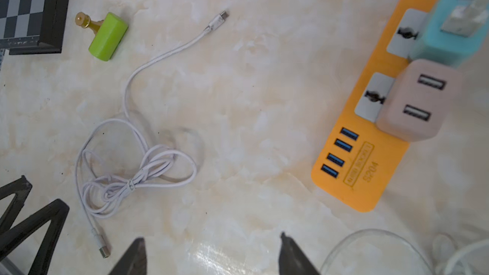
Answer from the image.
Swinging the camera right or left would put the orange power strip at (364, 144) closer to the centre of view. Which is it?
right
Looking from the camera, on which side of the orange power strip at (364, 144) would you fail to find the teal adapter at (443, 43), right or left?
left
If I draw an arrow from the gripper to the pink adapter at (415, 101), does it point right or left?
right
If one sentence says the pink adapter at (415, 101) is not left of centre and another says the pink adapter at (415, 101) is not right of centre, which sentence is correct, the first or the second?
the first
